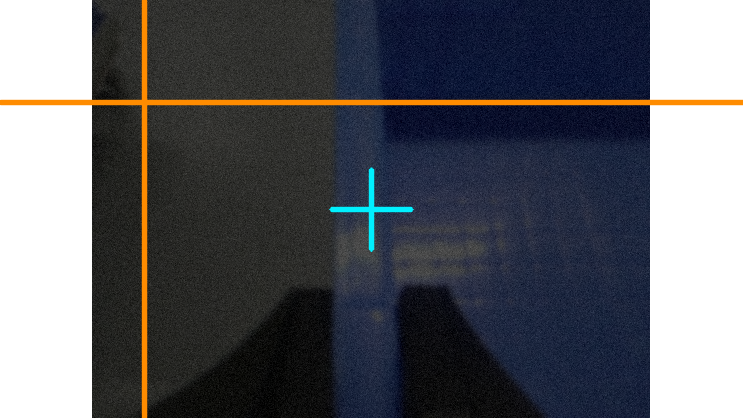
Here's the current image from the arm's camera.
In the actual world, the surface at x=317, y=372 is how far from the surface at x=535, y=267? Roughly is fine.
approx. 22 centimeters

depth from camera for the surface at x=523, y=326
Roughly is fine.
approx. 25 centimeters

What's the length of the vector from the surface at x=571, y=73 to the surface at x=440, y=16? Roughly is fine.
approx. 10 centimeters

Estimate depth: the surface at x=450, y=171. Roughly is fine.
approx. 30 centimeters

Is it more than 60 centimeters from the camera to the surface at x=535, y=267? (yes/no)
no

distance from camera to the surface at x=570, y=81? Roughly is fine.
approx. 30 centimeters

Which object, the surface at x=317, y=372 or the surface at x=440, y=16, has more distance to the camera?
the surface at x=440, y=16

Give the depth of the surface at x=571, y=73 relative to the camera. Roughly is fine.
approx. 30 centimeters

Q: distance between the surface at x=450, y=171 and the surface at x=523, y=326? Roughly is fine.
approx. 11 centimeters

